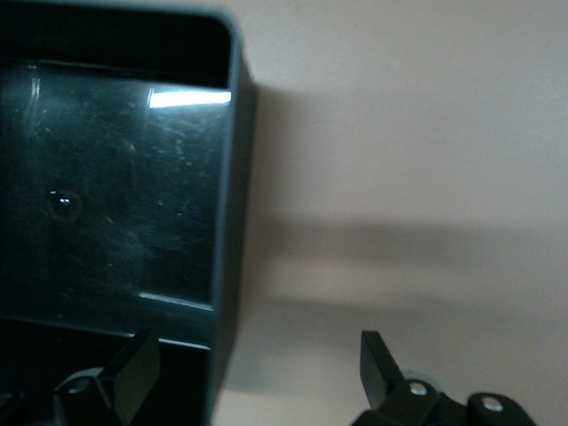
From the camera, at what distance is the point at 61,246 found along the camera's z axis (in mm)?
276

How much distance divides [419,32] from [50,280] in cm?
34.4

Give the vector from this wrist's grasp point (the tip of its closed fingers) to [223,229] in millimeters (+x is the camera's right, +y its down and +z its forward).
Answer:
(-21, -52, 9)

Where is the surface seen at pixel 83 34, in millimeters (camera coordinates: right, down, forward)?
(-117, -104, 196)

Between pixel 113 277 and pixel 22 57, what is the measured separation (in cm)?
17.9

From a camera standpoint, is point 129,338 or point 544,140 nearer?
point 544,140

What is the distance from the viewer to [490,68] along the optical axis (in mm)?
239

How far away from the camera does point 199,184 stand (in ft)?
0.855

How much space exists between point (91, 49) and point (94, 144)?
70 mm

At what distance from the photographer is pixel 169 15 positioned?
0.157 m

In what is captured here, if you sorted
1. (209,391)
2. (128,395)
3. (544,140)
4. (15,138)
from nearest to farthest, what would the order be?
(128,395)
(209,391)
(544,140)
(15,138)

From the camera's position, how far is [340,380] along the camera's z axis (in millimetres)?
282

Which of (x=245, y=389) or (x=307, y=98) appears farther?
(x=245, y=389)

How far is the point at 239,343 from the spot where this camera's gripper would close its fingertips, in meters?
0.133

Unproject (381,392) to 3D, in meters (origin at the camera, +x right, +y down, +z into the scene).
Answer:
(0.032, 0.061, 0.116)

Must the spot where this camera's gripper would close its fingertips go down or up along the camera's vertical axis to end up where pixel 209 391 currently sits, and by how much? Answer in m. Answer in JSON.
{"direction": "down", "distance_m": 0.032}

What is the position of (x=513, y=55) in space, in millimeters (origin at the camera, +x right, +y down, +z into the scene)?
(158, -110, 236)

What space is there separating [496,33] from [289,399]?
0.320 m

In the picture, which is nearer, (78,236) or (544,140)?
(544,140)

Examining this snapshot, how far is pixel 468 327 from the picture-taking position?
0.267 m

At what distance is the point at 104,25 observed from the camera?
0.586 ft

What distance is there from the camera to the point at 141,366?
5.16 inches

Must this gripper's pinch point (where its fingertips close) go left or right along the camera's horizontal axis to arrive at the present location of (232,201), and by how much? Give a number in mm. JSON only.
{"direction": "left", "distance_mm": 19}

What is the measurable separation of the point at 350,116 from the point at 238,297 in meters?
0.161

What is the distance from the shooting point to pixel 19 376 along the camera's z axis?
232 mm

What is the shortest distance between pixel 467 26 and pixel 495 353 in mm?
246

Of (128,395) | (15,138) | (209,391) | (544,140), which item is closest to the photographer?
(128,395)
